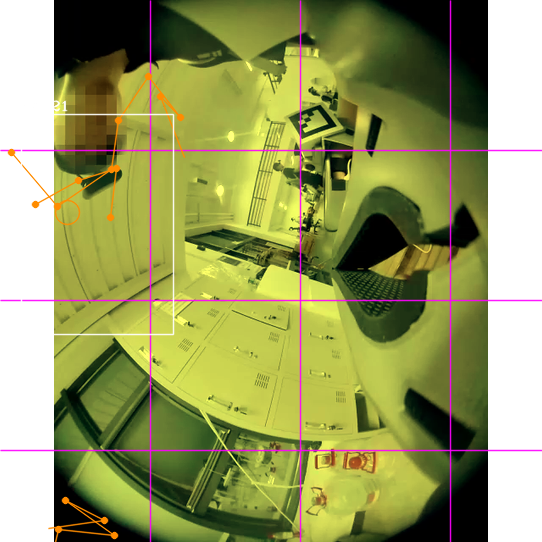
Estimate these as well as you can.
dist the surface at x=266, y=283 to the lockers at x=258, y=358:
69.3 cm
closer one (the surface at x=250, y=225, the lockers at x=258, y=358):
the lockers at x=258, y=358
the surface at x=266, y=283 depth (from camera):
122.3 cm
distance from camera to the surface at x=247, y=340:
72.3 cm
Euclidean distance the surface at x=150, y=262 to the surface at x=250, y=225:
510.9 cm
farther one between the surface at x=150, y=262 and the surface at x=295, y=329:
the surface at x=150, y=262
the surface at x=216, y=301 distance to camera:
94.7 cm
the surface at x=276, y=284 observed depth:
124.9 cm
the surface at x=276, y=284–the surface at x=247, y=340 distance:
63.5 cm
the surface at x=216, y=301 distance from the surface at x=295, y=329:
63.9 cm
